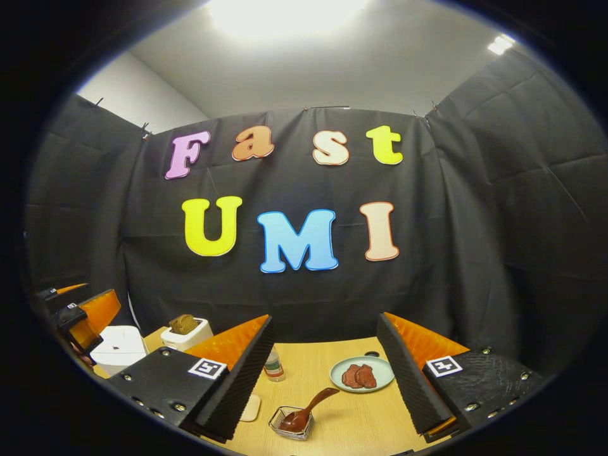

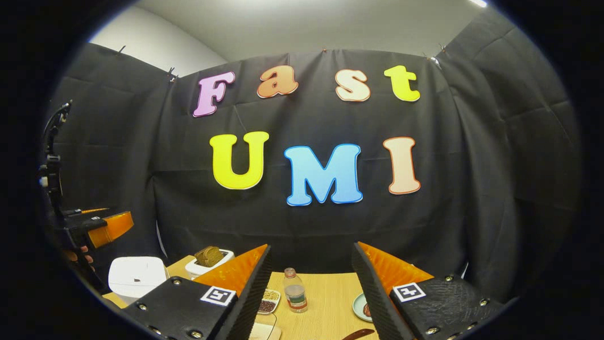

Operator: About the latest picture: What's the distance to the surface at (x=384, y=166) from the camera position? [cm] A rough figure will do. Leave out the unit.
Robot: 77
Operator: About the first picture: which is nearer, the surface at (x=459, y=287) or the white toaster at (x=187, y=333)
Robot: white toaster at (x=187, y=333)
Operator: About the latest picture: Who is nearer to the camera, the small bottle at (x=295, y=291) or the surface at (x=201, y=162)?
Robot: small bottle at (x=295, y=291)
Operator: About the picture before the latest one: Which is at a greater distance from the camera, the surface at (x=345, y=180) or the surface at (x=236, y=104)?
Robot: surface at (x=236, y=104)
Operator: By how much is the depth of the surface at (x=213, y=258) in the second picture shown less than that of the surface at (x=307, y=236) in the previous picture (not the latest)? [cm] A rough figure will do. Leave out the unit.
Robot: 37
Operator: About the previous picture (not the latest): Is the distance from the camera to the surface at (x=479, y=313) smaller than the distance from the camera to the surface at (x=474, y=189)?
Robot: Yes.
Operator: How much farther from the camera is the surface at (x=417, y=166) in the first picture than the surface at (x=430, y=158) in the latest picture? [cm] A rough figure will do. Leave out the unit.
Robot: 18
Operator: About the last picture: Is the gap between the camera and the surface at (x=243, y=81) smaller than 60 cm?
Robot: No.
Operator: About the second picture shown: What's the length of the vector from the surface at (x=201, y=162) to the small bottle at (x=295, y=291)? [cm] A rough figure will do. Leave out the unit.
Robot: 83
